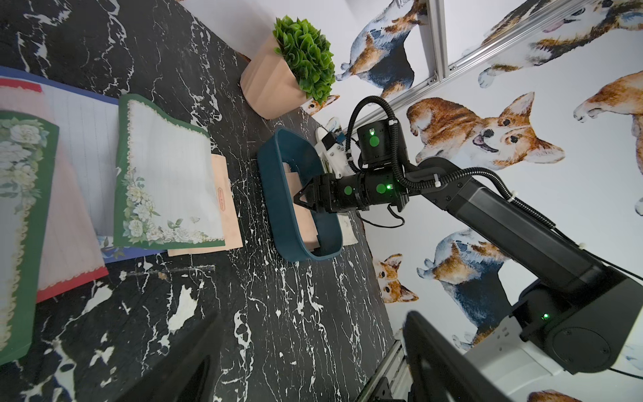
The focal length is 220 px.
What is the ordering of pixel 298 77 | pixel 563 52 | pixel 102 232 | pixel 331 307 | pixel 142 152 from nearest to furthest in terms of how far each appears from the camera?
pixel 102 232
pixel 142 152
pixel 298 77
pixel 331 307
pixel 563 52

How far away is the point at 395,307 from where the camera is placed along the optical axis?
752 millimetres

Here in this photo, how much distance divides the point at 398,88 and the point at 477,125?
279 millimetres

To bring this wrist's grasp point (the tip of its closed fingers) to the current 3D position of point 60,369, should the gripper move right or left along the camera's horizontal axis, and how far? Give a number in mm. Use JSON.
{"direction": "left", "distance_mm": 180}

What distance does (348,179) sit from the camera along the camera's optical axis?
0.40 metres

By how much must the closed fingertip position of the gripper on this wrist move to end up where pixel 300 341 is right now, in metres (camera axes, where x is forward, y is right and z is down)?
(0.266, -0.023, 0.168)

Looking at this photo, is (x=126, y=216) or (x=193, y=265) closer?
(x=126, y=216)

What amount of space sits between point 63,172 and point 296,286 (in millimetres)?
324

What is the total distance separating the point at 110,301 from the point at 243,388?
0.17 metres

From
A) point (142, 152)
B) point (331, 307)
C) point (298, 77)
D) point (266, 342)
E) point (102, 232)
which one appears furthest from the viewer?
point (331, 307)

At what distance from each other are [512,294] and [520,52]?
2.181 ft

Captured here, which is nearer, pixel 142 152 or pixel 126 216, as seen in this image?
pixel 126 216

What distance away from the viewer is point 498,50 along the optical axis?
70.1cm

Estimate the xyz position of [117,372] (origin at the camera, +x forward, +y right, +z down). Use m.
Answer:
(0.182, -0.160, 0.133)

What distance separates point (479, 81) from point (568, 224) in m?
0.46

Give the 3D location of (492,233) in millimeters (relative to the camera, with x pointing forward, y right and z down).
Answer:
(310, 246, 49)

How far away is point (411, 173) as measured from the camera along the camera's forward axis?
1.073 feet

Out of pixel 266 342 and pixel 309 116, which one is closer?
pixel 266 342

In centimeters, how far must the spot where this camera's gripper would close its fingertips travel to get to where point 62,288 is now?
20.0

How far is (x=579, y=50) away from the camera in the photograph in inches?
23.99

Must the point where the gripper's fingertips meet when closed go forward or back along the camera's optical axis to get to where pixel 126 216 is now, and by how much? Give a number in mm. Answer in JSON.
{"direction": "forward", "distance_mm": 110}

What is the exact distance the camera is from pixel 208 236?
27.9 cm

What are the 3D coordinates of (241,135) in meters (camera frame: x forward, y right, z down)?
(0.419, -0.135, -0.106)

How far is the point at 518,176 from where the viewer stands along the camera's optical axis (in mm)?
636

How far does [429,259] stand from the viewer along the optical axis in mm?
721

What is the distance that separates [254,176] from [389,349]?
58.8 centimetres

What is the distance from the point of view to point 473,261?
0.66 m
